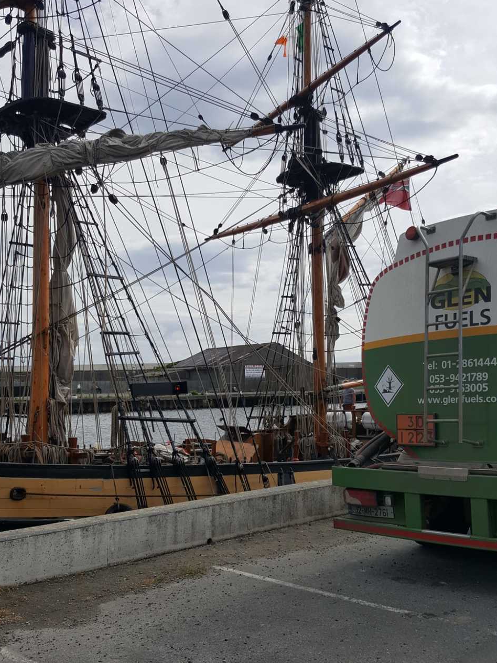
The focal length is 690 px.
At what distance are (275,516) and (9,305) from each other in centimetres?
943

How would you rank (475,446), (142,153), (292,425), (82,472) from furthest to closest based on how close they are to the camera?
(292,425) → (142,153) → (82,472) → (475,446)

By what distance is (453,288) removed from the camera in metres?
6.50

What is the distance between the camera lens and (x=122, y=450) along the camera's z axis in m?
13.2

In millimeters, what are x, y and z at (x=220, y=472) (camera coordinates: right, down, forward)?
(-534, 2735, 13439)

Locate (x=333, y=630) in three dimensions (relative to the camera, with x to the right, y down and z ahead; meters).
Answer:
(0.64, 2.24, 5.20)

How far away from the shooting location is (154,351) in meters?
14.7

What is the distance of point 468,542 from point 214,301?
8.74 meters

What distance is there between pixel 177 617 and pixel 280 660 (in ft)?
3.73

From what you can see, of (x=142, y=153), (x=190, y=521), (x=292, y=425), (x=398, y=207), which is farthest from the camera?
(x=398, y=207)

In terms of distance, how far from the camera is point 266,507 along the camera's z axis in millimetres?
8578

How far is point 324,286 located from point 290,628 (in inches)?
667

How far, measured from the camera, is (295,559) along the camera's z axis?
7.31 meters

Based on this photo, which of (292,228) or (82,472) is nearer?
(82,472)

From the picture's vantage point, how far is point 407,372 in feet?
22.5

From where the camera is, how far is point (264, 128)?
1517cm

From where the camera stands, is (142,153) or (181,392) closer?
(181,392)

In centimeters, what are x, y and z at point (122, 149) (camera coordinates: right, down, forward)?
(-253, -365, 1395)

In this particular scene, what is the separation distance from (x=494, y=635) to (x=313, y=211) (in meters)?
18.0

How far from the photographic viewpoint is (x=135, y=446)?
43.9 ft

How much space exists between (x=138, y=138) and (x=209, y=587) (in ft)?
33.3

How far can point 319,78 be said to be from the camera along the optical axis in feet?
77.4

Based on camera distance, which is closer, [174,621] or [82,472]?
[174,621]
